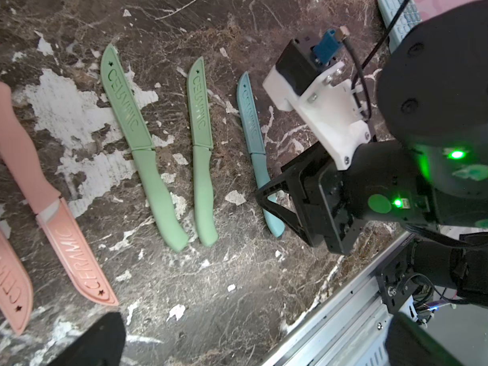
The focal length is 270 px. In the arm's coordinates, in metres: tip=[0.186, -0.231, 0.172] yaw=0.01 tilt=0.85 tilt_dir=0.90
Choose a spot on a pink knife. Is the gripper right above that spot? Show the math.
Pink knife: at (9, 136)
Going straight down, the gripper lands at: (143, 264)
Error right in the image ≈ -0.091 m
Error up in the image ≈ 0.087 m
Image right, in the arm's axes = (cos(yaw), sin(yaw)) = (cos(0.01), sin(0.01)) = (1.000, 0.010)
Image up, in the arm's axes = (-sin(yaw), cos(yaw)) = (-0.010, 1.000)
Move = error right × image right + error up × image up = -0.091 × (1.000, 0.010) + 0.087 × (-0.010, 1.000) = (-0.092, 0.086) m
Target = tip + move = (0.186, -0.231) + (-0.092, 0.086) = (0.094, -0.145) m
Length of the move = √((-0.092)² + 0.086²) = 0.126 m
Lined up (within 0.02 m)? 0.126 ≥ 0.02, so no
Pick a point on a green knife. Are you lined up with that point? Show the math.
Green knife: at (113, 74)
Going straight down, the gripper lands at: (143, 264)
Error right in the image ≈ -0.034 m
Error up in the image ≈ 0.144 m
Image right, in the arm's axes = (cos(yaw), sin(yaw)) = (cos(0.01), sin(0.01)) = (1.000, 0.010)
Image up, in the arm's axes = (-sin(yaw), cos(yaw)) = (-0.010, 1.000)
Move = error right × image right + error up × image up = -0.034 × (1.000, 0.010) + 0.144 × (-0.010, 1.000) = (-0.035, 0.144) m
Target = tip + move = (0.186, -0.231) + (-0.035, 0.144) = (0.151, -0.087) m
Length of the move = √((-0.035)² + 0.144²) = 0.148 m
Lined up (within 0.02 m)? 0.148 ≥ 0.02, so no
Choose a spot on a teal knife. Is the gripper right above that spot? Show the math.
Teal knife: at (251, 126)
Going straight down, the gripper lands at: (143, 264)
Error right in the image ≈ 0.100 m
Error up in the image ≈ 0.127 m
Image right, in the arm's axes = (cos(yaw), sin(yaw)) = (cos(0.01), sin(0.01)) = (1.000, 0.010)
Image up, in the arm's axes = (-sin(yaw), cos(yaw)) = (-0.010, 1.000)
Move = error right × image right + error up × image up = 0.100 × (1.000, 0.010) + 0.127 × (-0.010, 1.000) = (0.099, 0.128) m
Target = tip + move = (0.186, -0.231) + (0.099, 0.128) = (0.285, -0.103) m
Length of the move = √(0.099² + 0.128²) = 0.162 m
Lined up (within 0.02 m)? 0.162 ≥ 0.02, so no
